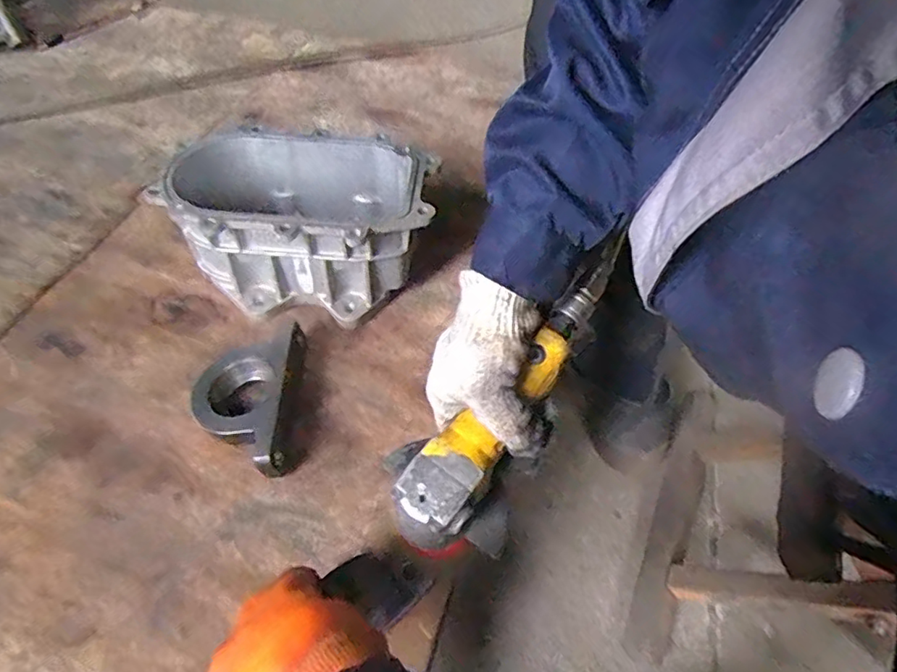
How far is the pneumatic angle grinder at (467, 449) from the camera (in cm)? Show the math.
Edges: (621, 229), (490, 556)
Actual span: about 25.4 cm
Span in pixels = sqrt((621 - 490)^2 + (556 - 229)^2) = 352 px
Focal length: about 570 px
Distance = focal length * actual span / span in pixels = 570 * 25.4 / 352 = 41.1 cm
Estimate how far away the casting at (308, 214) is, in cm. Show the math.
Edges: (142, 196), (432, 219)
Actual span: about 31.4 cm
Span in pixels = sqrt((432 - 142)^2 + (219 - 196)^2) = 291 px
Distance = focal length * actual span / span in pixels = 570 * 31.4 / 291 = 61.5 cm
